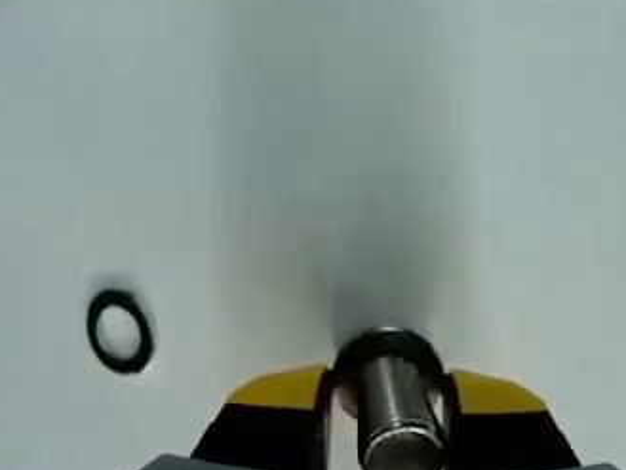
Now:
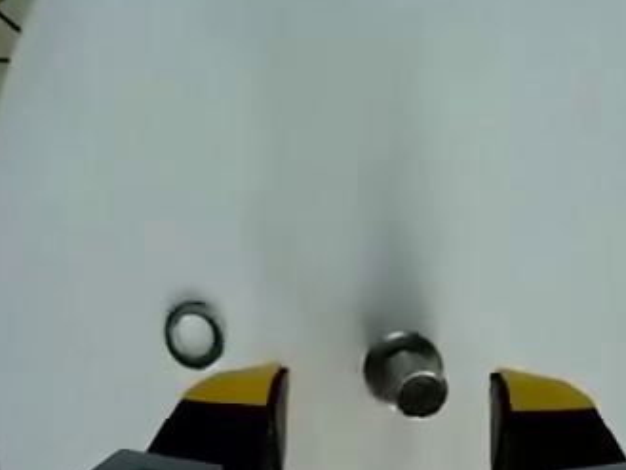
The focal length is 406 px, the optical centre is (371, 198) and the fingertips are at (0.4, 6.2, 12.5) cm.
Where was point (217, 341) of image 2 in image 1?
[145, 341]
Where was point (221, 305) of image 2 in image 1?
[148, 294]
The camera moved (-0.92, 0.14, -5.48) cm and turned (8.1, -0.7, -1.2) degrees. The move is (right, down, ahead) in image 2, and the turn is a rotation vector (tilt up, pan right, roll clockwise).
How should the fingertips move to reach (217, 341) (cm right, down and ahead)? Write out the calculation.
Same point in image 1: (145, 341)
Lens distortion: too large to triangulate
Estimated depth ≈ 18.0 cm
Right of the camera ≈ -7.6 cm
Down from the camera ≈ 7.0 cm
From the fingertips = (right, down, depth) - fingertips = (-7.6, 7.0, 18.0) - (0.4, 6.2, 12.5) = (-8.0, 0.8, 5.5) cm
If I closed now, would that point be between the fingertips? no
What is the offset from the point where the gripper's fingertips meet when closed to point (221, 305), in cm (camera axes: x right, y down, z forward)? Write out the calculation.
Same point in image 1: (148, 294)
Lens distortion: too large to triangulate
Estimated depth ≈ 18.6 cm
Right of the camera ≈ -7.4 cm
Down from the camera ≈ 5.3 cm
From the fingertips = (right, down, depth) - fingertips = (-7.4, 5.3, 18.6) - (0.4, 6.2, 12.5) = (-7.8, -0.9, 6.1) cm
If I closed now, would that point be between the fingertips? no
